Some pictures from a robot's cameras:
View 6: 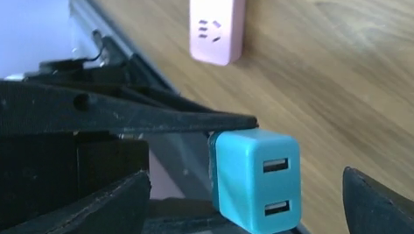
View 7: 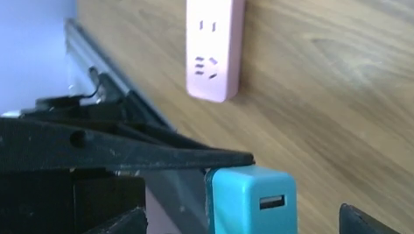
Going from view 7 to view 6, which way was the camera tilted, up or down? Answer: down
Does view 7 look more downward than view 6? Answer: no
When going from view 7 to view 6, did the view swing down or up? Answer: down
